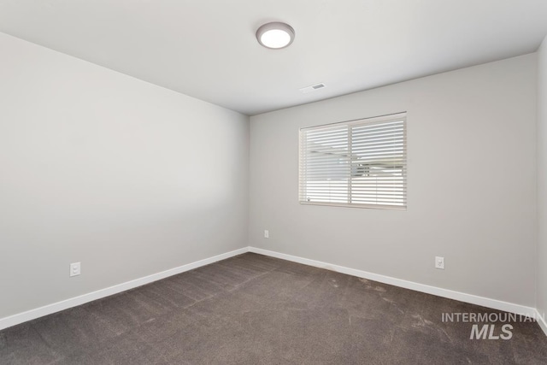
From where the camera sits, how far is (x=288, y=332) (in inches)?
83.2

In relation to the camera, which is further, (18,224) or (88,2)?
(18,224)

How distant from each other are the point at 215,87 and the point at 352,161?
2.03m

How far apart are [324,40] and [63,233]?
9.80ft

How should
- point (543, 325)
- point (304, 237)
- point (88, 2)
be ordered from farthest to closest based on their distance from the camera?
point (304, 237) → point (543, 325) → point (88, 2)

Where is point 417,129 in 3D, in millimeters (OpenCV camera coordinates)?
(1646, -605, 2936)

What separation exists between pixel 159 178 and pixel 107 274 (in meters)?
1.21

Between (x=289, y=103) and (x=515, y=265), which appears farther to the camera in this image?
(x=289, y=103)

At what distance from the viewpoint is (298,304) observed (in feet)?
8.49

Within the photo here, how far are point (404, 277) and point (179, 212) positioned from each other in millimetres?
2945

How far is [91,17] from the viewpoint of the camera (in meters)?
1.90

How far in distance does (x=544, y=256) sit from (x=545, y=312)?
45cm

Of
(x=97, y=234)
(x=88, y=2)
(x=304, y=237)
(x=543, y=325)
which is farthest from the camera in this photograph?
(x=304, y=237)

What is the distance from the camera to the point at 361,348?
191 centimetres

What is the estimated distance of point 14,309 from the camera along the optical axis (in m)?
2.19

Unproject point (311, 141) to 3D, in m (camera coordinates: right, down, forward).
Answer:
(0.58, -0.63, 3.94)

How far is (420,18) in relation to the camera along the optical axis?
189 cm

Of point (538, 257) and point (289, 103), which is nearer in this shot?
point (538, 257)

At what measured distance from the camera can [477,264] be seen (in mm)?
2588

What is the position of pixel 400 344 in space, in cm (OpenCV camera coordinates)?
(96, 123, 194)

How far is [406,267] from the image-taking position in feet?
9.87

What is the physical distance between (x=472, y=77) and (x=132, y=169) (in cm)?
379

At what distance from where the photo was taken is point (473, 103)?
2.61m
